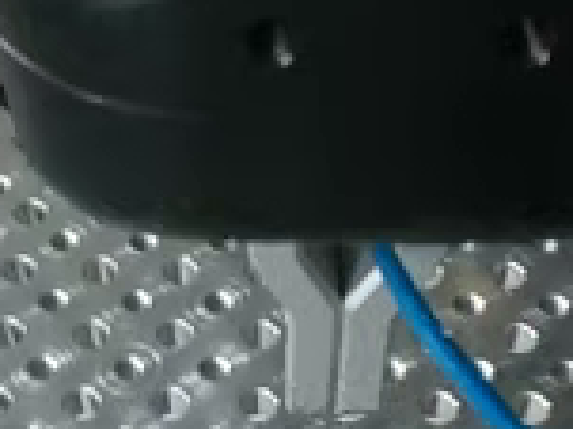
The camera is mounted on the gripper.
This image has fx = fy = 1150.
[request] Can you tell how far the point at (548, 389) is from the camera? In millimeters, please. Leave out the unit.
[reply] 258
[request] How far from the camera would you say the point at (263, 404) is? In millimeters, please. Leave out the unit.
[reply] 256
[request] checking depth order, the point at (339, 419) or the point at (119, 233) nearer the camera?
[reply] point at (339, 419)
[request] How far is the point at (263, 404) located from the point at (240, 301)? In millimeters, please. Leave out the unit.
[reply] 30
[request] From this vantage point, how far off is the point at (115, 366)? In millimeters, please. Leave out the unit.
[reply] 263
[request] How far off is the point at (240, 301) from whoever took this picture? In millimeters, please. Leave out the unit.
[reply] 276
